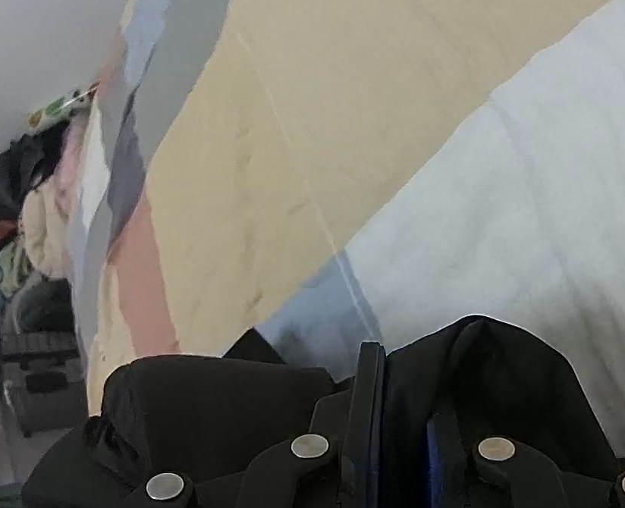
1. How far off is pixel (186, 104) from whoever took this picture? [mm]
about 417 millimeters
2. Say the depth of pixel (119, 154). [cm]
about 64.2 centimeters
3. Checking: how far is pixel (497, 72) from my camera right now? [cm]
about 16.1 centimeters
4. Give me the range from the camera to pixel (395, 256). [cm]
about 20.6 centimeters
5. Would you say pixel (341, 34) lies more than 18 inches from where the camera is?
no
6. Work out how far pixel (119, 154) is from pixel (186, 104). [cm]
about 28.0 centimeters
